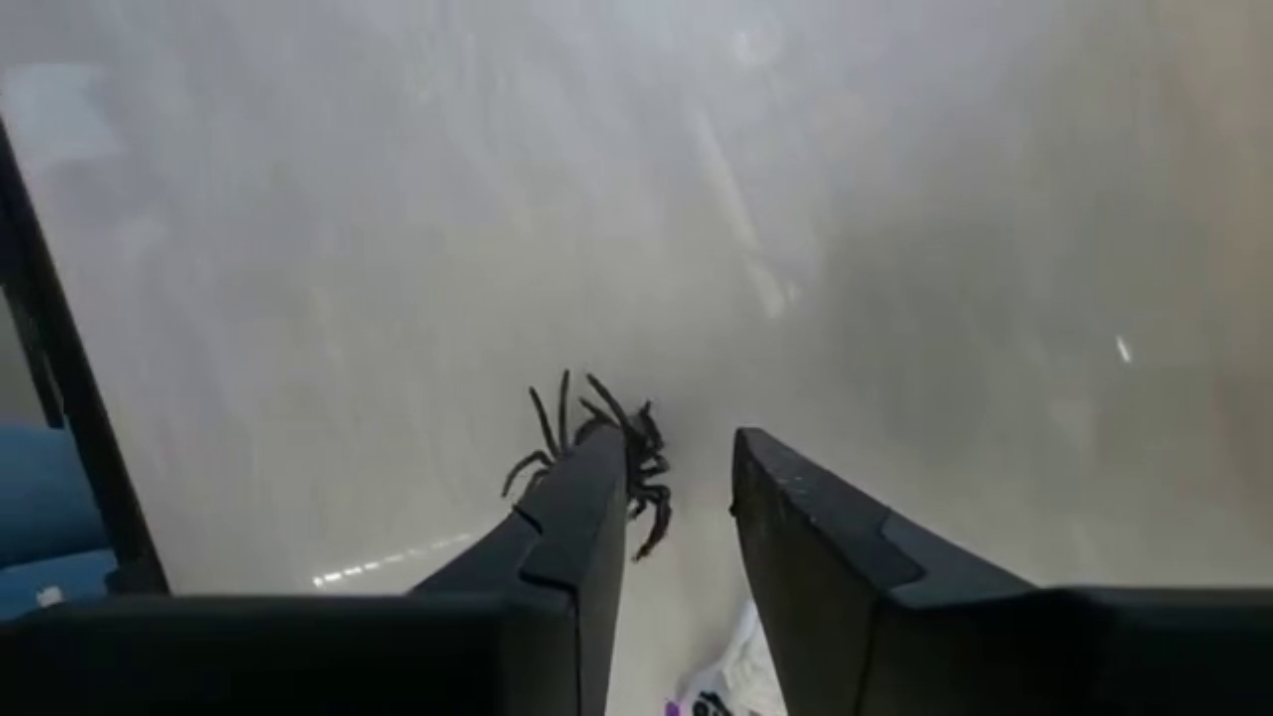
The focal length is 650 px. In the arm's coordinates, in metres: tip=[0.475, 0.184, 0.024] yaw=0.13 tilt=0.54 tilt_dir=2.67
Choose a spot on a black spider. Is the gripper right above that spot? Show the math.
Black spider: pixel (645, 450)
Spot straight below the gripper: (726, 447)
Gap right in the image ≈ -0.016 m
Gap up in the image ≈ -0.002 m
Image right, in the arm's axes = (cos(yaw), sin(yaw)) = (cos(0.13), sin(0.13)) = (0.992, 0.130)
Image up, in the arm's axes = (-sin(yaw), cos(yaw)) = (-0.130, 0.992)
Move = gap right × image right + gap up × image up = -0.016 × (0.992, 0.130) + (-0.002) × (-0.130, 0.992) = (-0.016, -0.004) m
Target = tip + move = (0.475, 0.184) + (-0.016, -0.004) = (0.459, 0.180) m
Length of the move = √((-0.016)² + (-0.004)²) = 0.016 m
Lined up (within 0.02 m)? 0.016 < 0.02, so yes
